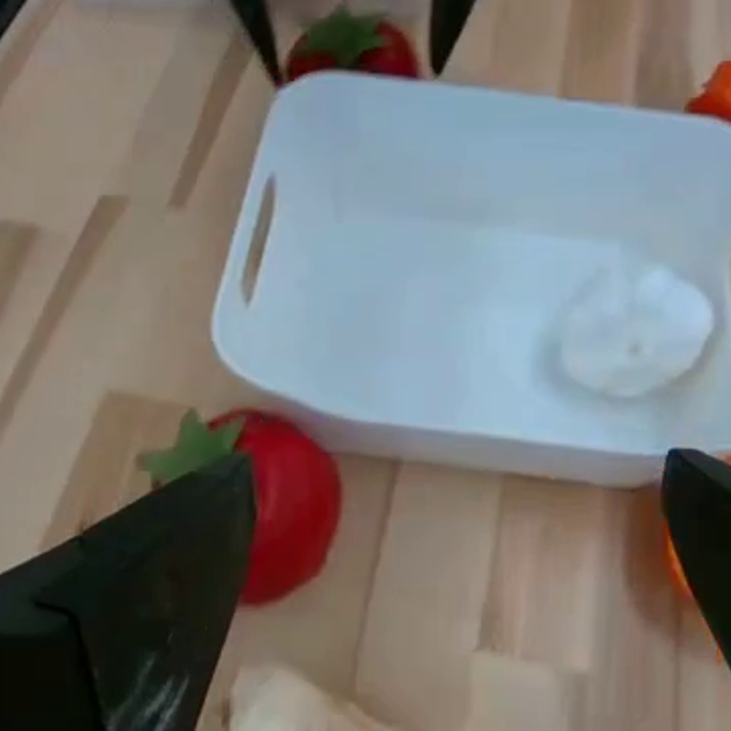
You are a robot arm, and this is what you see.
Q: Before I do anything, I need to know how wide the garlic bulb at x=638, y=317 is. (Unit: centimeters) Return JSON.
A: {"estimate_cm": 5.3}
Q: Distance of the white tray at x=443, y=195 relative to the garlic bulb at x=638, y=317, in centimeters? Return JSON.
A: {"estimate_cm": 11.2}
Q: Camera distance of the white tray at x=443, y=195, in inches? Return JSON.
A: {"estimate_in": 12.4}
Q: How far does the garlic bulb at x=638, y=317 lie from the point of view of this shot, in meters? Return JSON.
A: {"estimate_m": 0.257}
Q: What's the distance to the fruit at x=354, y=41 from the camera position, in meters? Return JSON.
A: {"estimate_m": 0.292}
